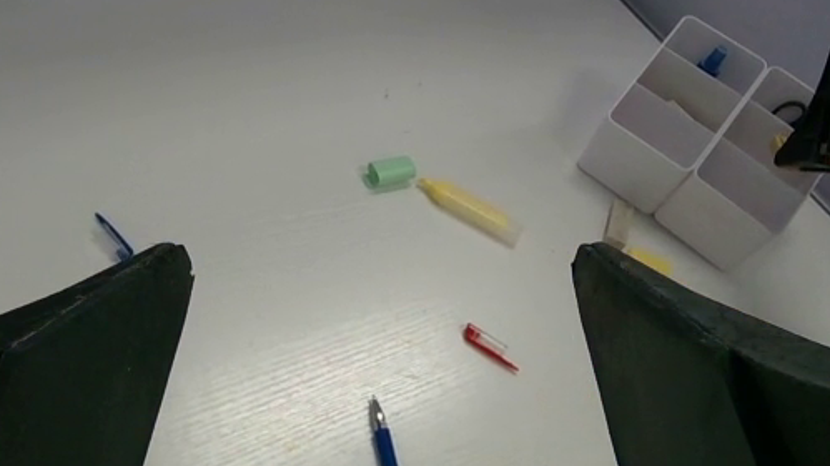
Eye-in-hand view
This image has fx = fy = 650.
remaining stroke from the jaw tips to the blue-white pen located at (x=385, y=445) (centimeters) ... 5.3
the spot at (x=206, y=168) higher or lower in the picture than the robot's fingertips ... higher
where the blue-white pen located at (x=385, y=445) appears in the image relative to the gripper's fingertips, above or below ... below
